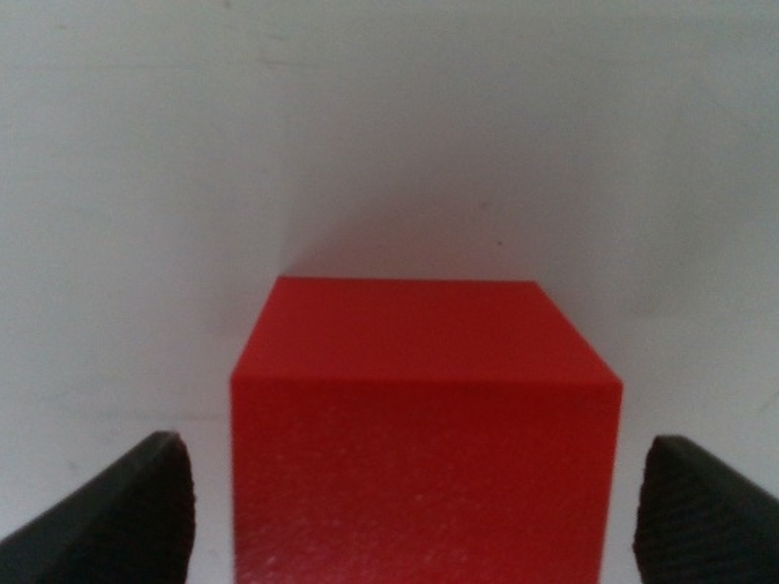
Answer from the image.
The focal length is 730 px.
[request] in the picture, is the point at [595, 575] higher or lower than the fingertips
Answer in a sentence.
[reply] The point at [595, 575] is lower in the picture.
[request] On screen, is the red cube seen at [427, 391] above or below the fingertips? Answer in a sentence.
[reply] The red cube seen at [427, 391] appears above the fingertips in the picture.
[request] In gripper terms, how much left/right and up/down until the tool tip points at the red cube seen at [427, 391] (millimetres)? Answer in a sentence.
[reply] In its own frame, the gripper should go toward the red cube seen at [427, 391] by 0 mm right and 30 mm up.
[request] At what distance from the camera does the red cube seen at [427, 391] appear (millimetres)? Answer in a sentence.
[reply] The scene depth at the red cube seen at [427, 391] is 88 mm.
